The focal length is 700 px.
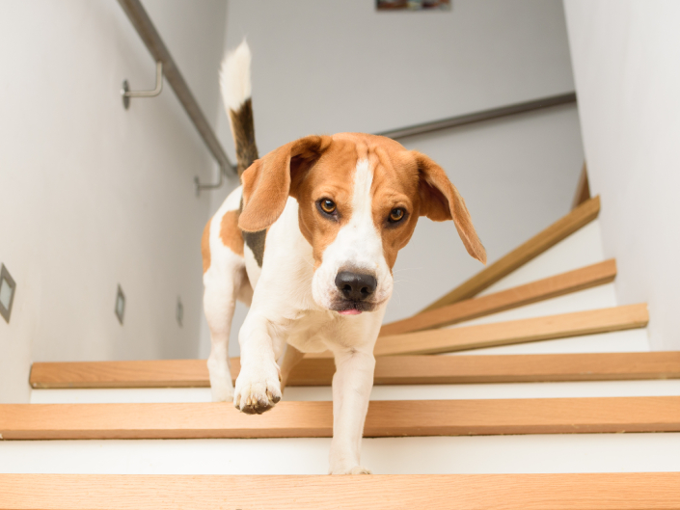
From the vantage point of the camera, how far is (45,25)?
2.30 metres

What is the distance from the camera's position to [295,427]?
160cm

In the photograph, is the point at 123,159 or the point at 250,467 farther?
the point at 123,159

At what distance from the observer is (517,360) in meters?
2.02

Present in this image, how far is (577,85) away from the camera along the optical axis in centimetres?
324

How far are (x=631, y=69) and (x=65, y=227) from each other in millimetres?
2033

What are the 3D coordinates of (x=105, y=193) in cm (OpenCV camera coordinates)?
(-93, -25, 278)

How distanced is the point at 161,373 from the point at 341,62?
349 cm

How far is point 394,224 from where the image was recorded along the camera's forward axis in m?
1.48

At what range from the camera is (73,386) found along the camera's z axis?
2072 millimetres

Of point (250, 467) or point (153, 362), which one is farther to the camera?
point (153, 362)

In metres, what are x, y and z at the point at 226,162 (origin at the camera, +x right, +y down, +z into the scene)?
(-0.69, -0.56, 4.27)

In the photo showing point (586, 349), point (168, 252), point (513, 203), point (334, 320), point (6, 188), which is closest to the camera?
point (334, 320)

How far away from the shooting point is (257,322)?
1.55 m

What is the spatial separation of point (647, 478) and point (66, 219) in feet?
6.48

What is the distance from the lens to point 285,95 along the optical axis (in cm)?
492

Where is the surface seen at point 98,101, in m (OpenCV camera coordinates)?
(-0.93, -0.59, 2.71)

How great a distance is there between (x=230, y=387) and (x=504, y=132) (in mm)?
3573

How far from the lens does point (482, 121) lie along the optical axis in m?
4.97

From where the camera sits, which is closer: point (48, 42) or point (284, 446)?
point (284, 446)

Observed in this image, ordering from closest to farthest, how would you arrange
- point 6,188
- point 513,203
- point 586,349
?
point 6,188 < point 586,349 < point 513,203

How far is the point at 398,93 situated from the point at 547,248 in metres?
2.14

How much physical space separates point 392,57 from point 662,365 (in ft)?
11.7
